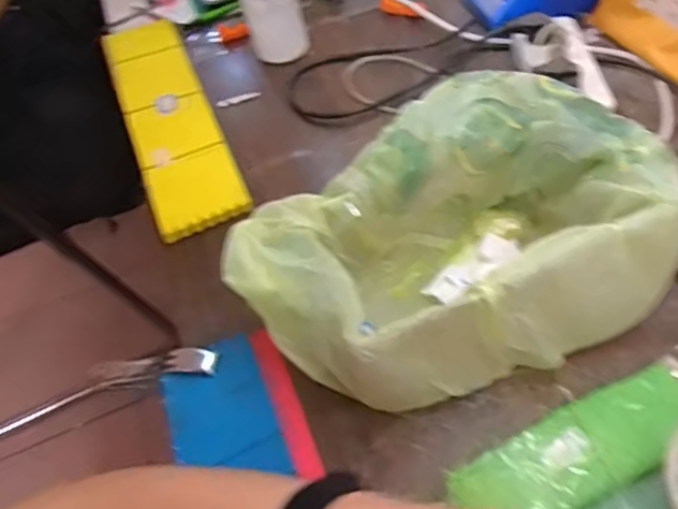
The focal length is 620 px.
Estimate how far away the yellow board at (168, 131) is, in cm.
69.7
